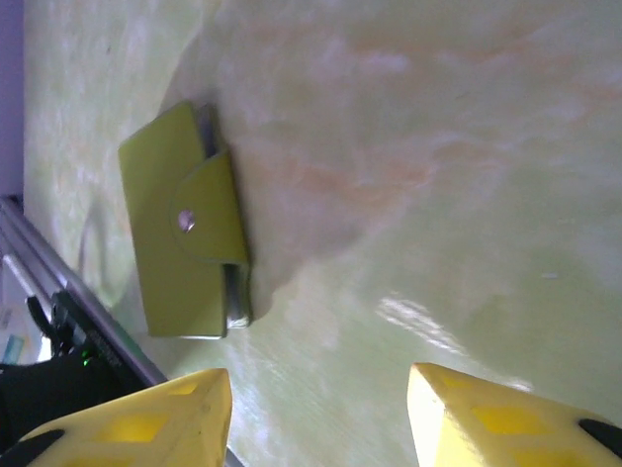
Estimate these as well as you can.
Q1. Let me know the depth of the surface at (575, 376).
A1. 96 mm

Q2. Give me the depth of the surface at (283, 147).
A2. 155 mm

Q3. What is the distance between the surface at (487, 82) and the surface at (263, 177), measured point to point?
A3. 92 mm

Q4. Tell me the distance from the viewpoint to the surface at (535, 173).
A4. 98 mm

Q5. Depth of the surface at (424, 415) from the viewer?
A5. 82 mm

Q6. is the camera less than 340 mm away from the surface at (222, 188)
A6. Yes

Q7. Identify the one closer to the camera: the surface at (263, 177) or the surface at (487, 82).
A7. The surface at (487, 82)

